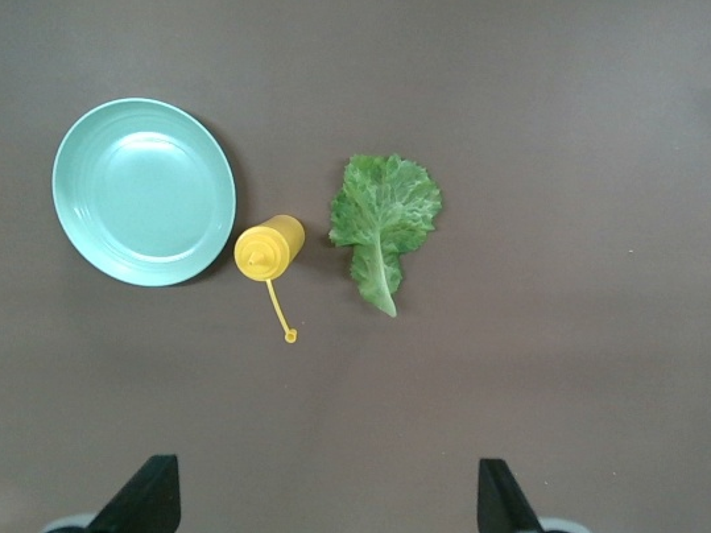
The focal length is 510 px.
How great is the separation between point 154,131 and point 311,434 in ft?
1.293

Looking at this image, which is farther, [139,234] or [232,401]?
[232,401]

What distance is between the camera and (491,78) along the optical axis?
21.06 inches

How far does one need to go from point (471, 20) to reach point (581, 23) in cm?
11.2

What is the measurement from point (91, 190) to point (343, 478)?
1.479 feet

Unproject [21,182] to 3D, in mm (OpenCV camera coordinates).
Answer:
(-376, -94, 582)

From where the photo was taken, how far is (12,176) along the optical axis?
1.909ft

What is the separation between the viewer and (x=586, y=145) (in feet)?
1.780

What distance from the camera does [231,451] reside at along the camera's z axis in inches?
24.97

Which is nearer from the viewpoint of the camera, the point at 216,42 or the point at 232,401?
the point at 216,42

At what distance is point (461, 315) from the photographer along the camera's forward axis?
58.7 centimetres

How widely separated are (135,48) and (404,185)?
319 millimetres

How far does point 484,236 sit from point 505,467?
0.454 m

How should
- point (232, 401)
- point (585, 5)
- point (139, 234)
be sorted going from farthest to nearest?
point (232, 401) → point (139, 234) → point (585, 5)

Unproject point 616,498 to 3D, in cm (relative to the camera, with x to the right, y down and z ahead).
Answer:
(33.0, 29.2, 62.1)

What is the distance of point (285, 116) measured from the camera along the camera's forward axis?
55.4cm

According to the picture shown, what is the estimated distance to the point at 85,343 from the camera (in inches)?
24.27

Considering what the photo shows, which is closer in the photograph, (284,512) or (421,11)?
(421,11)

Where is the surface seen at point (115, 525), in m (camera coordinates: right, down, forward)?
(-0.054, 0.058, 0.113)

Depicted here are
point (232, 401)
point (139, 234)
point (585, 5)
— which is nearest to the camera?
point (585, 5)

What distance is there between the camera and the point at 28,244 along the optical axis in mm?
596

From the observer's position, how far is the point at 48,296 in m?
0.607

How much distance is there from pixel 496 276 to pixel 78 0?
20.97 inches
